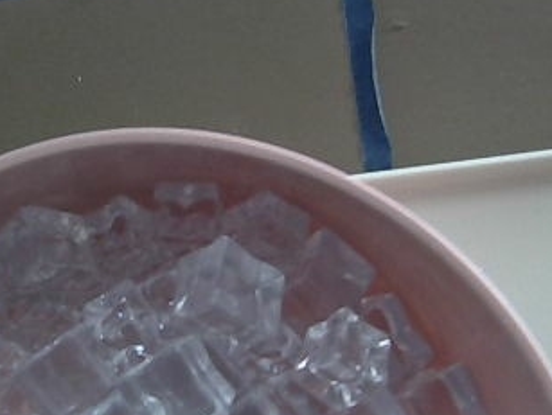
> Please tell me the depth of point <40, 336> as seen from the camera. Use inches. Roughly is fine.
Depth: 9 inches.
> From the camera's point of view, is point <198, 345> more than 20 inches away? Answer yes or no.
No.
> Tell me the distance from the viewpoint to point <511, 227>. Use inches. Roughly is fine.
11 inches or so.
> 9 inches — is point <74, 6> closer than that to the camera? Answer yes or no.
No.
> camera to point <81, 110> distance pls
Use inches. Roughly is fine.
About 11 inches.
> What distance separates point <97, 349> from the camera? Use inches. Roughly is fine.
Around 9 inches.
